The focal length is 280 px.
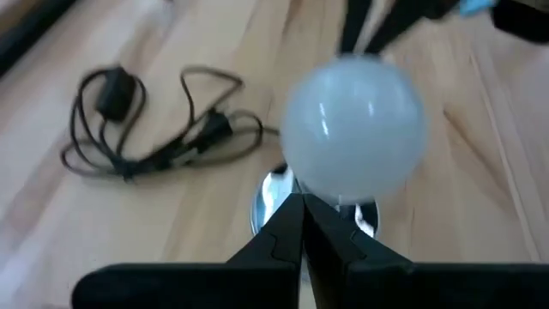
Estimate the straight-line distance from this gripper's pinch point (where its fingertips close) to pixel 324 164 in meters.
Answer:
0.02

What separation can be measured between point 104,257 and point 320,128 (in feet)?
0.64

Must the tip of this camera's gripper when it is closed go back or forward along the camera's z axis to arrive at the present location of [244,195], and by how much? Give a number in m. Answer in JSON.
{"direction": "forward", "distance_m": 0.123}

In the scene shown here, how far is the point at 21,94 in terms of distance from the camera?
28.7 cm

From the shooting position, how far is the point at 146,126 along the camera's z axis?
10.55 inches

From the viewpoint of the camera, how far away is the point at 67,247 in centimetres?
20.8

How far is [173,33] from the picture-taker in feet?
1.13

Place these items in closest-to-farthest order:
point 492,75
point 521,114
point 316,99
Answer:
point 316,99
point 521,114
point 492,75

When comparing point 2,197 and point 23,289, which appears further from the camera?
point 2,197

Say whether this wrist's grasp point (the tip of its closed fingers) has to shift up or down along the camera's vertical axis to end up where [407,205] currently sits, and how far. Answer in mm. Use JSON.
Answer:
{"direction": "down", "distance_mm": 21}

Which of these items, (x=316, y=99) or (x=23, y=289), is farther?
(x=23, y=289)

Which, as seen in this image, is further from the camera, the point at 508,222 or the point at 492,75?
the point at 492,75

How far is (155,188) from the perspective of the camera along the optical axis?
234 mm

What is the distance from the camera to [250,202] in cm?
22.9

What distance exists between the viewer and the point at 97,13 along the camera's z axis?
364 millimetres

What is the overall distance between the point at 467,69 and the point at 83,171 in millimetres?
413

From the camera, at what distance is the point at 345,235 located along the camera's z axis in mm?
70

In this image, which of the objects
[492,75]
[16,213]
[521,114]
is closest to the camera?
[16,213]

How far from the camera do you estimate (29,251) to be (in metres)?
0.21

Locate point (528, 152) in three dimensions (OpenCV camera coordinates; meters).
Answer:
(0.238, -0.004, 0.260)

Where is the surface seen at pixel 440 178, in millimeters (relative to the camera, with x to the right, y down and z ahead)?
(144, 19, 244)

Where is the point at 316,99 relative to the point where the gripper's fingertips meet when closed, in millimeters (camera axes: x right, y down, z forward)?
(5, -42, 1)

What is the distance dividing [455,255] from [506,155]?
120mm

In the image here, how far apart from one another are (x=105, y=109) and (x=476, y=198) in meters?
0.34

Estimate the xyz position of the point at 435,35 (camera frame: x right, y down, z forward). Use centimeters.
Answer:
(20.2, -15.5, 35.0)

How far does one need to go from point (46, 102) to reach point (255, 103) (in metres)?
0.21

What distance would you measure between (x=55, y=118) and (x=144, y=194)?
135 mm
